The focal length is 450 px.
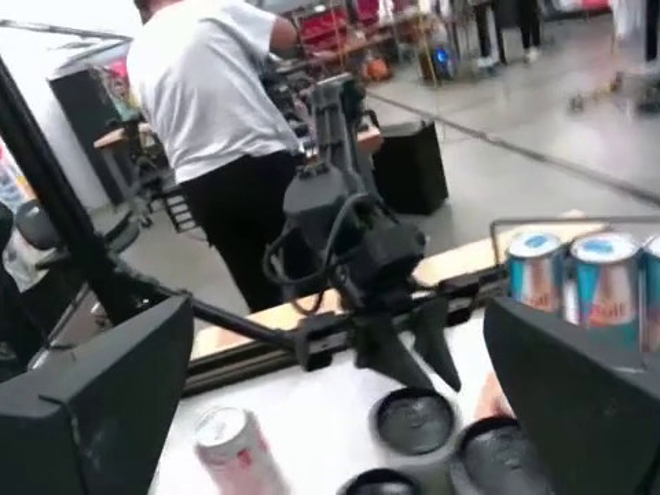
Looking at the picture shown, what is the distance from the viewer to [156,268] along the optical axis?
10.633ft

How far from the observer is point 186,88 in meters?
1.19

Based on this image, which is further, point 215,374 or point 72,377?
point 215,374

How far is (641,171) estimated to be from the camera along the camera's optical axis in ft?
8.60

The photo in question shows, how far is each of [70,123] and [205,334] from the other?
4097 millimetres

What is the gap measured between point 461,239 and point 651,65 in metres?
2.75

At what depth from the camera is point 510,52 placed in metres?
5.32

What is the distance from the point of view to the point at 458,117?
4.36 metres

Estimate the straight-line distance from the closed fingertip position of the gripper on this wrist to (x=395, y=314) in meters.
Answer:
0.30

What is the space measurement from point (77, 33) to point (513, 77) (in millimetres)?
4461

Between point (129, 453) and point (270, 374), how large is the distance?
2.109 ft

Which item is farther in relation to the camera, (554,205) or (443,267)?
(554,205)

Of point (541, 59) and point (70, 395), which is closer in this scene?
point (70, 395)

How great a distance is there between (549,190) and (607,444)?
9.693 ft

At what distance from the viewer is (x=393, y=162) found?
9.105 ft

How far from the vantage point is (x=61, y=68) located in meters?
3.99

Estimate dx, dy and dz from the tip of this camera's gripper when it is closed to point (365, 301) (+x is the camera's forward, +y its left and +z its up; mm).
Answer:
(293, -27, -31)

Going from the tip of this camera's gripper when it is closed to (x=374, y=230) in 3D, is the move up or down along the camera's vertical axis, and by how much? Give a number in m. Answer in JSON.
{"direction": "up", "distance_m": 0.033}

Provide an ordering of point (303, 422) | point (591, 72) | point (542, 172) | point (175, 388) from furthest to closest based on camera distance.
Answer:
point (591, 72) > point (542, 172) > point (303, 422) > point (175, 388)

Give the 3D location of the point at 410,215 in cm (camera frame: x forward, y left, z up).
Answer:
(288.8, -51.0, 20.8)

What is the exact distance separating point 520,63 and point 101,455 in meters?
6.14

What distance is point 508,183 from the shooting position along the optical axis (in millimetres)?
2964

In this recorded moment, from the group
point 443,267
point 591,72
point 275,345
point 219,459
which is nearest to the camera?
point 219,459

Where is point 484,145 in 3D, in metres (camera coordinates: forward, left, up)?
(3.726, -1.266, 0.844)

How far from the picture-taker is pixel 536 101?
4.17 meters

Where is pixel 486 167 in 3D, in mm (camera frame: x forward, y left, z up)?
(3314, -1135, 589)

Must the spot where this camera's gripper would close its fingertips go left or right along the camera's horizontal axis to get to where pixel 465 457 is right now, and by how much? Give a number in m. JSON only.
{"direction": "right", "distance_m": 0.073}
